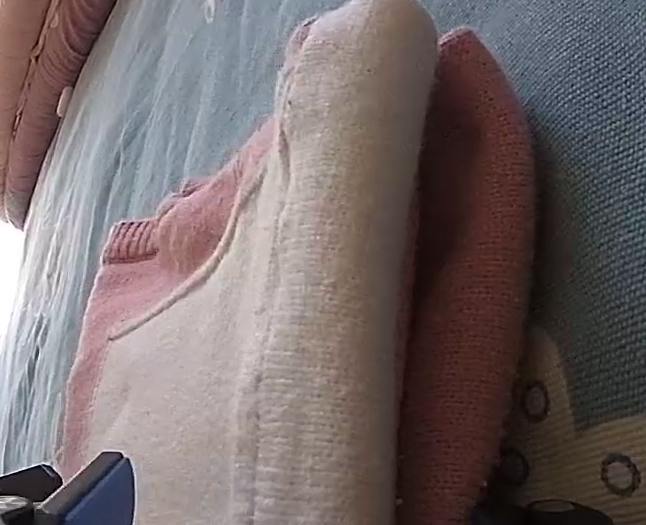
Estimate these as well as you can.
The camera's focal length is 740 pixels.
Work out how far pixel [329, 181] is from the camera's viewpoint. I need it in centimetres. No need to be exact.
Looking through the camera, pixel [329, 181] is about 12 centimetres away.
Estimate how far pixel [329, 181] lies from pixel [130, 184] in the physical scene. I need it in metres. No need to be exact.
A string stretched from pixel [130, 184] to pixel [329, 181] would measure 0.47 metres.
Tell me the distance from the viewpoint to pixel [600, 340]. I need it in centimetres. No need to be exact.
The distance from the camera to pixel [600, 340] is 12 centimetres.
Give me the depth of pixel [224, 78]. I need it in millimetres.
The distance between the lens and pixel [224, 78] is 395 millimetres.
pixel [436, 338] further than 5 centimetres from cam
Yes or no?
Yes.
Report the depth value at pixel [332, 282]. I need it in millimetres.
The camera is separated from pixel [332, 282] by 116 millimetres.
